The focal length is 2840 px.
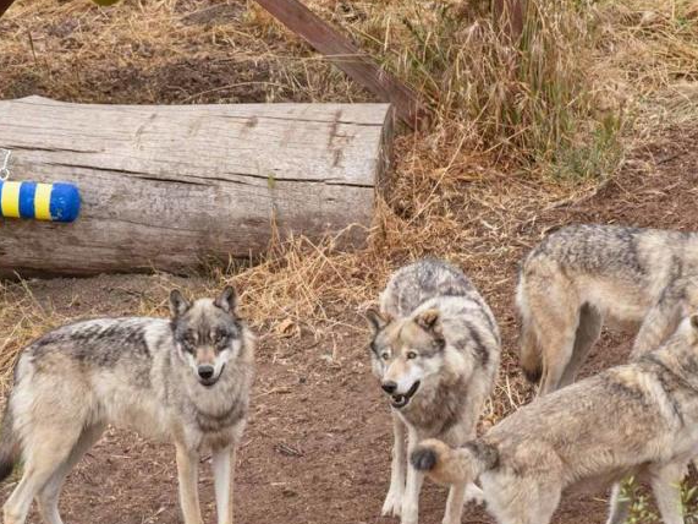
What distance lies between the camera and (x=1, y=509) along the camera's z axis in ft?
49.8

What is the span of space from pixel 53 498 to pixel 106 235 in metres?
4.97

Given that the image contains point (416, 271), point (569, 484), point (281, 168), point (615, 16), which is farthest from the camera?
point (615, 16)

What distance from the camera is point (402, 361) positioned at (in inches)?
500

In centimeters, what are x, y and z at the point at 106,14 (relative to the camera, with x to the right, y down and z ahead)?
(-234, -240, 2755)

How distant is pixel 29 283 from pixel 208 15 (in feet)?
26.1

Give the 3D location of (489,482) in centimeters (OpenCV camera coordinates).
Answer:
(57, 90, 1149)

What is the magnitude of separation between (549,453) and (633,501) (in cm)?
159

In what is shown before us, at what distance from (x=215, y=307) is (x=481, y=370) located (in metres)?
1.30

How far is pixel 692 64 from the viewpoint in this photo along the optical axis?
883 inches

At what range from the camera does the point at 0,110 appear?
19.4 meters

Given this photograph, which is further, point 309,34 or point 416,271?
point 309,34

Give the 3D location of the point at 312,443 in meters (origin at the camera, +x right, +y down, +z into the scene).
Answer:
(-0.20, 1.01, 15.77)

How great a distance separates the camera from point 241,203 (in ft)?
60.7

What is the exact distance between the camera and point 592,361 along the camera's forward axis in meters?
16.6

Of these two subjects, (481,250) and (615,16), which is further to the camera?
(615,16)

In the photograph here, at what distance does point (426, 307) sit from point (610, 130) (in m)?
6.64

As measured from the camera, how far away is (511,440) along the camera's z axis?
38.2 ft

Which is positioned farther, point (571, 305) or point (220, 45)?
point (220, 45)

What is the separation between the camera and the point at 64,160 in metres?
18.8

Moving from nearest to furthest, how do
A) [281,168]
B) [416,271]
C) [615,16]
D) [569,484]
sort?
[569,484] < [416,271] < [281,168] < [615,16]

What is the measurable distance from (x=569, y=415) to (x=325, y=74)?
11493mm

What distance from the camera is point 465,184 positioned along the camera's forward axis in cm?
1984
